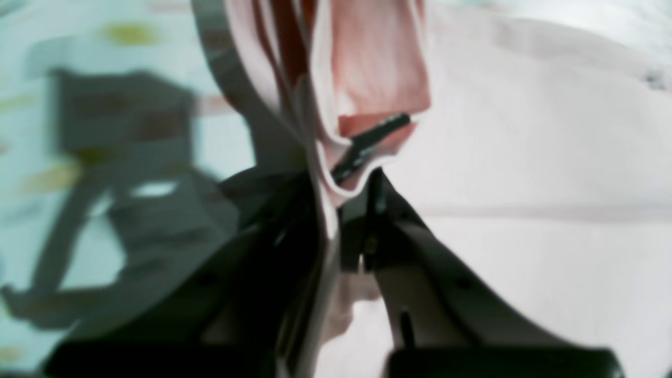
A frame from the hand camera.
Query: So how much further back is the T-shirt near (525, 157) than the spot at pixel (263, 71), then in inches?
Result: approx. 1.4 in
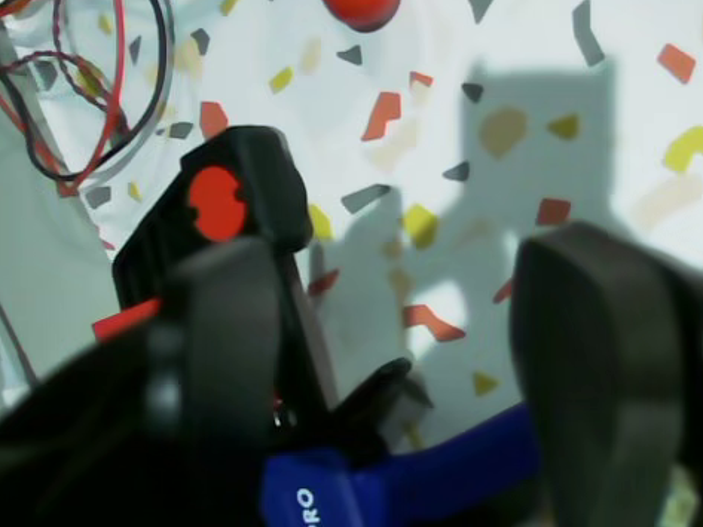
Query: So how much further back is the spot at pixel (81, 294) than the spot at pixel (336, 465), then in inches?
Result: approx. 3.9 in
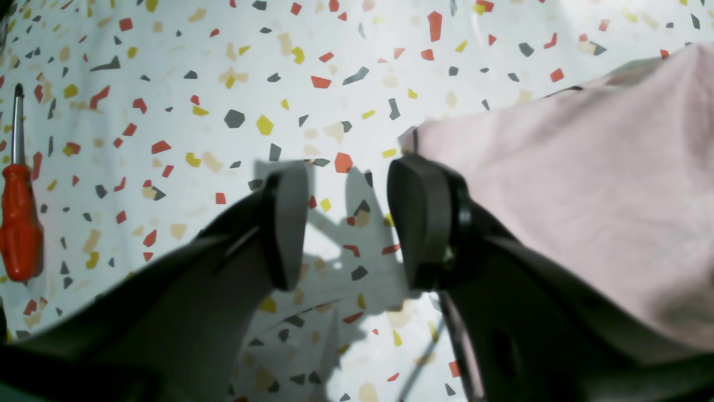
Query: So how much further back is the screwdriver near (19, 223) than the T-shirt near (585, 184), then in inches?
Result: approx. 1.1 in
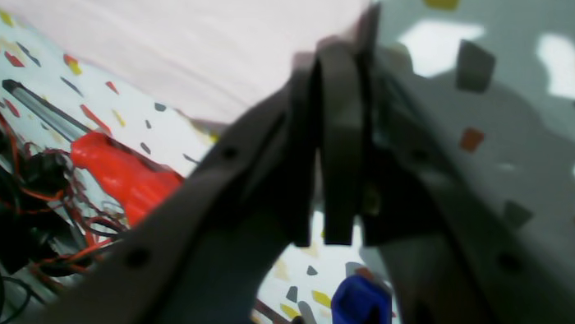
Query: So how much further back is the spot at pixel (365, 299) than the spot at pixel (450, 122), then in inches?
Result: approx. 2.3 in
